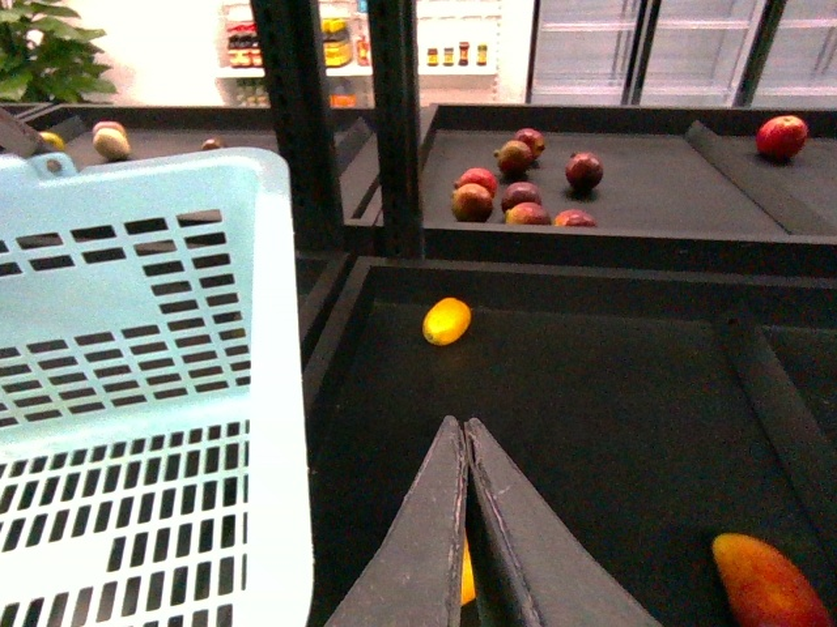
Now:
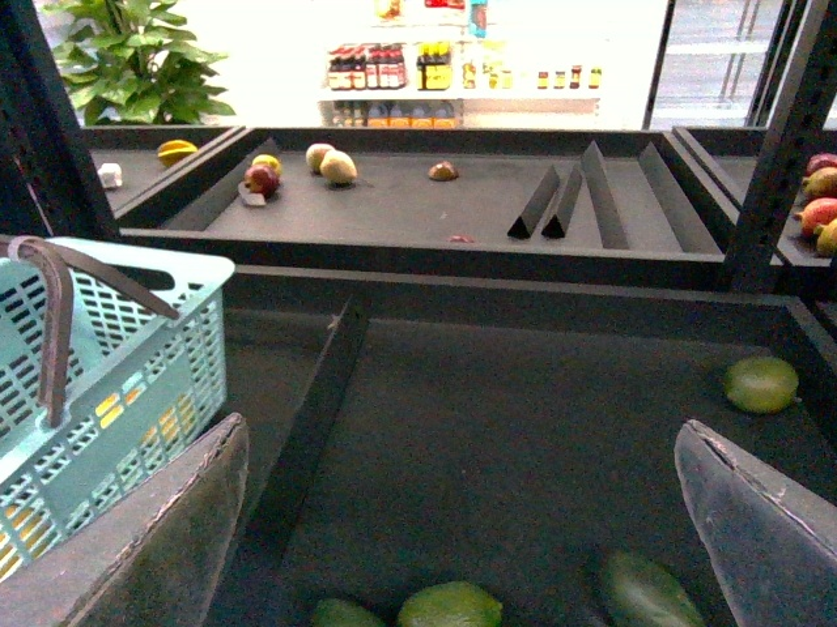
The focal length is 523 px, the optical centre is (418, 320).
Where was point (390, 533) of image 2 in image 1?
hidden
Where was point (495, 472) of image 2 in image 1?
hidden
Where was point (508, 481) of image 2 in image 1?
hidden
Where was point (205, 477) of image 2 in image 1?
on the gripper
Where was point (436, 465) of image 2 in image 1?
hidden
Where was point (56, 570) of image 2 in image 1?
on the gripper
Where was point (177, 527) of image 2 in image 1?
on the gripper
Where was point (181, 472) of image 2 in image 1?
on the gripper
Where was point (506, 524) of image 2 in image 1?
hidden
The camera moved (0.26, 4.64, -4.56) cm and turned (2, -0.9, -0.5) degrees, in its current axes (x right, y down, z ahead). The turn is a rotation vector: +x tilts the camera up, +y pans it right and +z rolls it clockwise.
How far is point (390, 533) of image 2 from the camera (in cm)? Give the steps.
Same point in image 1: hidden, so can't triangulate
Depth by eye ≈ 52.2 cm
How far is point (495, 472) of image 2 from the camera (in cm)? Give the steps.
Same point in image 1: hidden, so can't triangulate
Depth by eye ≈ 58.0 cm
